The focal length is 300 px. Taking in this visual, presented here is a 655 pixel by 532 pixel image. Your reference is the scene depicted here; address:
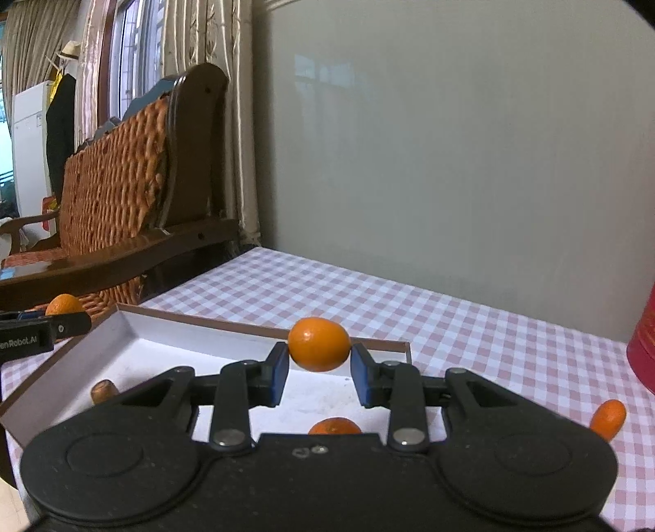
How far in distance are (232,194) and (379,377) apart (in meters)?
0.574

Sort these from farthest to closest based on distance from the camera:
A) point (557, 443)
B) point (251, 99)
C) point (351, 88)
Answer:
point (251, 99), point (351, 88), point (557, 443)

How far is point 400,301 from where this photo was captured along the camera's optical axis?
1.324 ft

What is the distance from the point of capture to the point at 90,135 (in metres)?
1.213

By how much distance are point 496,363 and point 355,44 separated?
0.506 meters

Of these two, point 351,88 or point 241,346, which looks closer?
point 241,346

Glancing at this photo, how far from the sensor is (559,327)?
31.7 centimetres

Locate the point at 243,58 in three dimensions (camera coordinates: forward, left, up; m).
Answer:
(0.471, 0.154, 0.430)

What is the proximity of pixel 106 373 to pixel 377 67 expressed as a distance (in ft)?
1.812

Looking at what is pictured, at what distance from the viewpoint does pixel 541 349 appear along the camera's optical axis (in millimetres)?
285

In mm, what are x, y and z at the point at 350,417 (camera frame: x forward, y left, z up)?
(226, -23, -112)

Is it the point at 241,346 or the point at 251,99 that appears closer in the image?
the point at 241,346

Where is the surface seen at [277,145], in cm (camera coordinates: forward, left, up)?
(55.8, 8.8, 26.1)

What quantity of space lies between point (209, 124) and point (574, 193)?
0.628m

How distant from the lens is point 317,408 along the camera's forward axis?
0.235 m

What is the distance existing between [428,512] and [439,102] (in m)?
0.461

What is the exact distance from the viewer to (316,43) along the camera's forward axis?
42.8 centimetres

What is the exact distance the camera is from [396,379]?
0.290ft

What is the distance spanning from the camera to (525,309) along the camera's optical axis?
0.384m

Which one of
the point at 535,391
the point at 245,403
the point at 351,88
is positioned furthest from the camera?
the point at 351,88

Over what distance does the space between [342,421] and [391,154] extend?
391 millimetres

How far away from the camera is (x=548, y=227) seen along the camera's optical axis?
328 millimetres

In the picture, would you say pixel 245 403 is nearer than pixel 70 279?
Yes
